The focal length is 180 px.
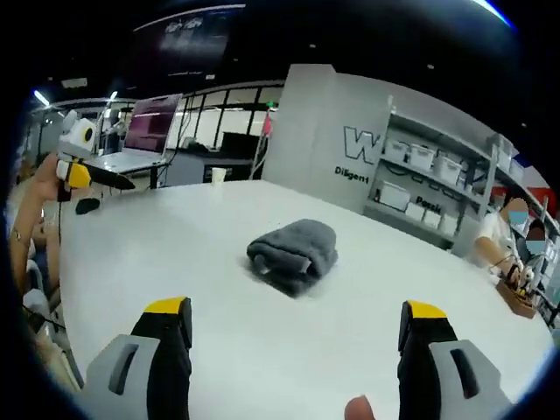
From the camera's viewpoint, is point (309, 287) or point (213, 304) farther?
point (309, 287)

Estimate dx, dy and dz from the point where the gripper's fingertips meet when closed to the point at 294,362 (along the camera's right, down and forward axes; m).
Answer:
(-0.005, 0.126, 0.053)

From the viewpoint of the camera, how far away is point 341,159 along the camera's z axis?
257.9 cm

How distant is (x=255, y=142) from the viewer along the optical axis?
10.858ft

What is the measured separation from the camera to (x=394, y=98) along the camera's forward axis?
6.599 ft

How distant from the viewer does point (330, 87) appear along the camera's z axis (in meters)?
2.304

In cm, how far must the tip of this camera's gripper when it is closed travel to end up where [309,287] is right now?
22.2

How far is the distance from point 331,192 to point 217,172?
7.095 ft

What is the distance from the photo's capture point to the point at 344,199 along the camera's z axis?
2.673 metres

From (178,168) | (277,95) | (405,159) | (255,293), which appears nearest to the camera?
(255,293)

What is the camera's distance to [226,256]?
363 millimetres

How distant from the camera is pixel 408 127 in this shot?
1.855 meters

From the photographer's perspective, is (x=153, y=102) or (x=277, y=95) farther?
(x=277, y=95)

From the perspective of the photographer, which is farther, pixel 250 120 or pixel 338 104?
pixel 250 120

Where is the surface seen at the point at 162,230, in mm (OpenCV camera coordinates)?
(-309, 31, 375)

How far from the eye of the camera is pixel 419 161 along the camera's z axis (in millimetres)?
1596

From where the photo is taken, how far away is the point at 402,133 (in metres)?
2.072

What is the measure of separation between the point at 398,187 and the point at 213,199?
2092 mm

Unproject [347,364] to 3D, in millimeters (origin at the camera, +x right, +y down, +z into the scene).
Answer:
(80, 199, 184)

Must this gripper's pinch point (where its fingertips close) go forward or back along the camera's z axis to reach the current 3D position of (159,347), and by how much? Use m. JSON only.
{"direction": "back", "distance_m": 0.078}

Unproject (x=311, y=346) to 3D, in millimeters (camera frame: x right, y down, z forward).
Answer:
(31, 178, 210)

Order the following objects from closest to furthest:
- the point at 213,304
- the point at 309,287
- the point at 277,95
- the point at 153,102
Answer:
1. the point at 213,304
2. the point at 309,287
3. the point at 153,102
4. the point at 277,95

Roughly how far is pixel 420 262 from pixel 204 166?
90.44 inches

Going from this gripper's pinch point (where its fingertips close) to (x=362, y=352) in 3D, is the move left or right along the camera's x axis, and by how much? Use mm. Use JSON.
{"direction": "right", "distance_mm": 98}

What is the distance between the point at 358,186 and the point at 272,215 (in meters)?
2.218

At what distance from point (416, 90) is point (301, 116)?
1943mm

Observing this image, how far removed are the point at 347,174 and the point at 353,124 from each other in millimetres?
776
